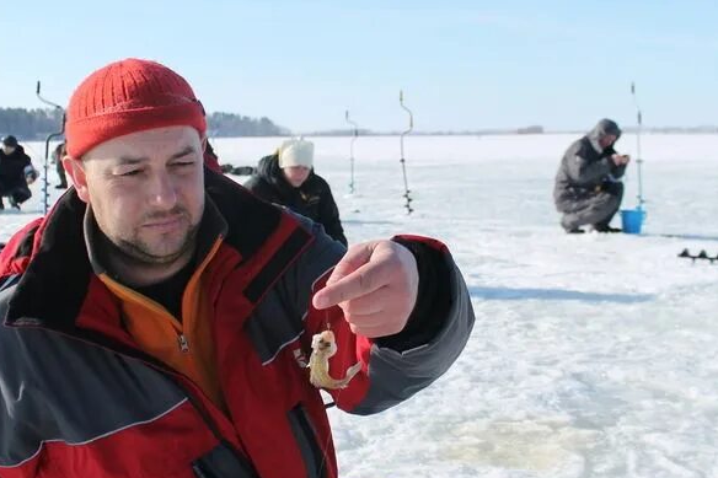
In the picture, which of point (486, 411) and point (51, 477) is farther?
point (486, 411)

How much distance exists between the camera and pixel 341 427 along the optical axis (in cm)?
421

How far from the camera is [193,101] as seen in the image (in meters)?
1.95

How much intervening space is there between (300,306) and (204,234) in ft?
0.88

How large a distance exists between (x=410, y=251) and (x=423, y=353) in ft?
0.70

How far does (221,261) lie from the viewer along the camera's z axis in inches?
75.9

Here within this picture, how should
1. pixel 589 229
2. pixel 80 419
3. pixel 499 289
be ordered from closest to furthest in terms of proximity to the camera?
pixel 80 419
pixel 499 289
pixel 589 229

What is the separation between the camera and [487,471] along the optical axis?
11.9ft

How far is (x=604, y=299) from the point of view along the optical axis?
7318 millimetres

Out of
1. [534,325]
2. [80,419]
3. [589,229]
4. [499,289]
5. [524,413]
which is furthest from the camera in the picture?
[589,229]

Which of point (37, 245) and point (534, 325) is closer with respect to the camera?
point (37, 245)

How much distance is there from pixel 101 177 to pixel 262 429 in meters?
0.63

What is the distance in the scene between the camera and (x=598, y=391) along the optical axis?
474 centimetres

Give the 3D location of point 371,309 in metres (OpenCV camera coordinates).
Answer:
(0.02, 0.13, 1.62)

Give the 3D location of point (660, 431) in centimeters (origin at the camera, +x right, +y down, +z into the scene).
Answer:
(140, 90, 409)

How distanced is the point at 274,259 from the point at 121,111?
447mm

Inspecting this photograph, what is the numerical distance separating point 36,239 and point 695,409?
3530mm

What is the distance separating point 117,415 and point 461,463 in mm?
2203

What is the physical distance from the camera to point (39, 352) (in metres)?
1.80

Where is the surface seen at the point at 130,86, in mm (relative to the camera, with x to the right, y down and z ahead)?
(-474, -316, 1863)

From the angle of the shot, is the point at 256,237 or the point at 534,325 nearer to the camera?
the point at 256,237

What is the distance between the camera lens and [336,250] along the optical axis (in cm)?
208

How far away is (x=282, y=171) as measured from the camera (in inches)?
283
